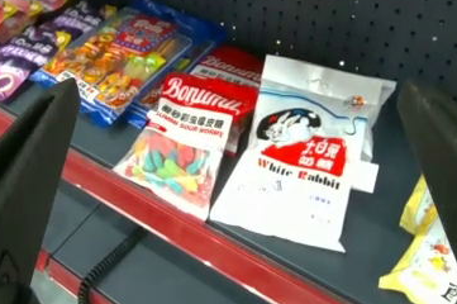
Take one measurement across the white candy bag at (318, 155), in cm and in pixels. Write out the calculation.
Physical size ≈ 13.8 cm
Edge pixels: (250, 138), (376, 170)
Size in the image = √((376 − 250)² + (170 − 138)²) = 130 px
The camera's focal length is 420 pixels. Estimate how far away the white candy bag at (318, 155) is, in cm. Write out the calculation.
Distance from the camera = focal length × physical size / size in the image = 420 × 13.8 / 130 = 44.6 cm
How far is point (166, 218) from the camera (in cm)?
44.8
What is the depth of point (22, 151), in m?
0.096
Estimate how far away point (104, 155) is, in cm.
49.9
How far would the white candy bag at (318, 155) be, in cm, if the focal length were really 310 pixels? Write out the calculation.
Distance from the camera = focal length × physical size / size in the image = 310 × 13.8 / 130 = 32.9 cm
